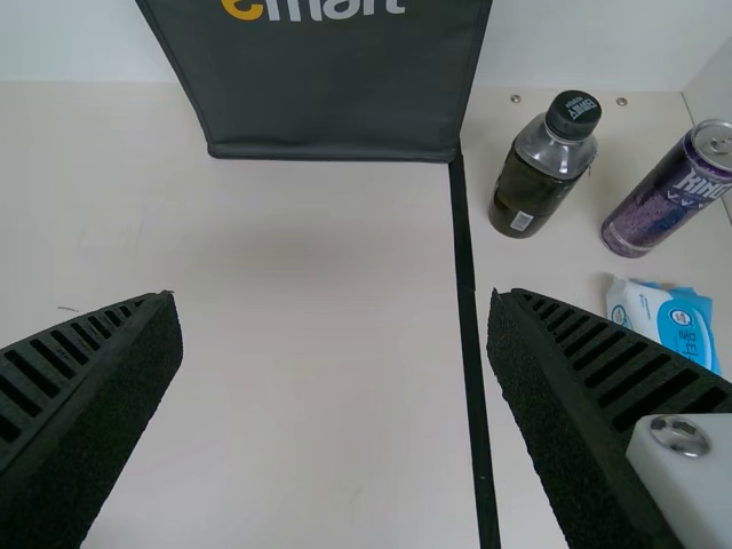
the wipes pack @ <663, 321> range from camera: 16.6 in.
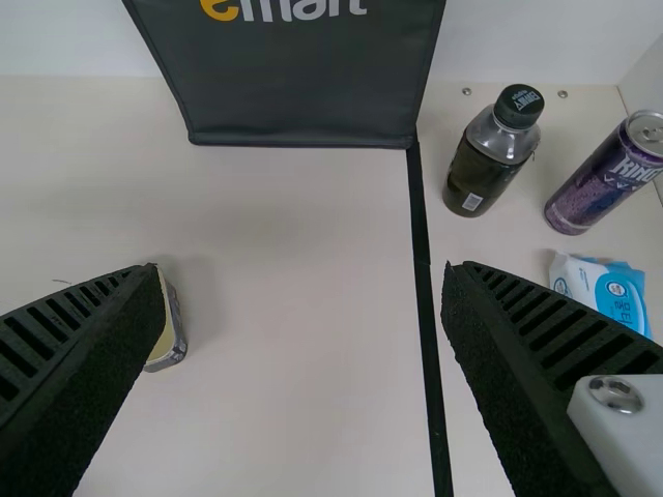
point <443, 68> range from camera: 23.4 in.
